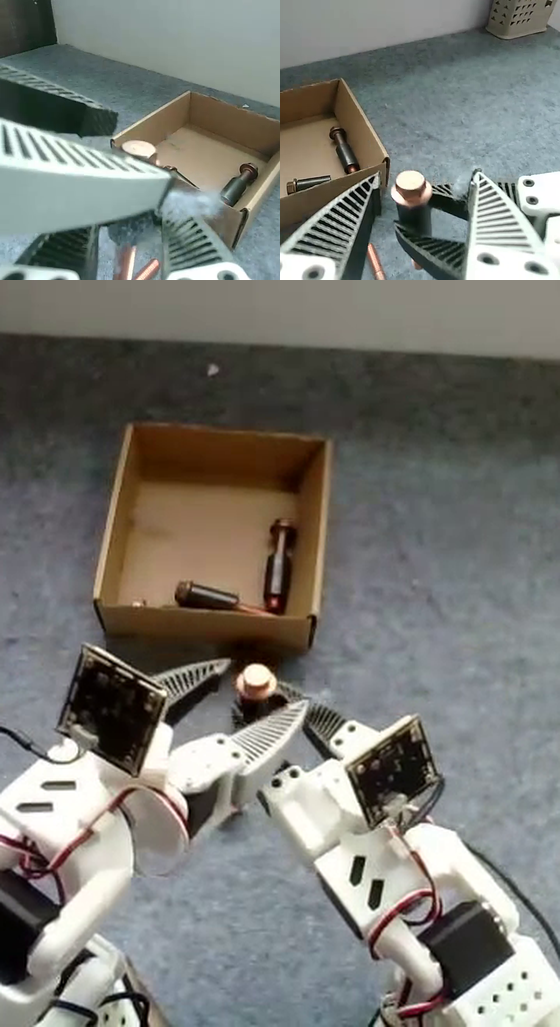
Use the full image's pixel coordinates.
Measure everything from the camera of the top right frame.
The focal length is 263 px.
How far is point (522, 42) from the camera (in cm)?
57.7
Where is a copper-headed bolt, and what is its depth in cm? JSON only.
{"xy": [409, 186], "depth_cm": 12.8}
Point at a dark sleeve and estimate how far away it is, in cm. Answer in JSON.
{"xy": [414, 220], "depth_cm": 13.6}
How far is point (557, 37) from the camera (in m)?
0.61
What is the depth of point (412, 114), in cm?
38.7
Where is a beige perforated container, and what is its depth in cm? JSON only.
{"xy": [516, 15], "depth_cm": 54.4}
